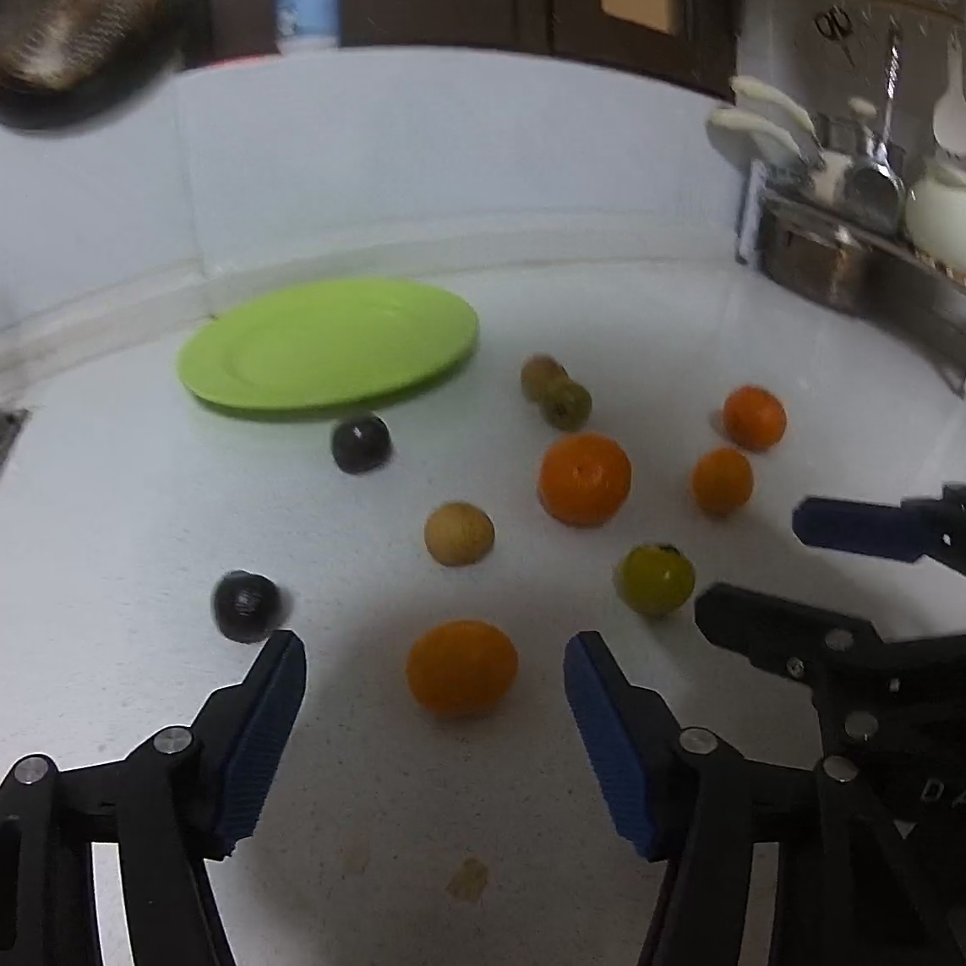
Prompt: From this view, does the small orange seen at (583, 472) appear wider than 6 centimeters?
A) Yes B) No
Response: B

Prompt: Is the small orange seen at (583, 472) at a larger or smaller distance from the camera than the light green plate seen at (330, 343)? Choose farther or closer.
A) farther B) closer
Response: B

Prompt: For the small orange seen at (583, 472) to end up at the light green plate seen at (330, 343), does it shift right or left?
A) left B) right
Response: A

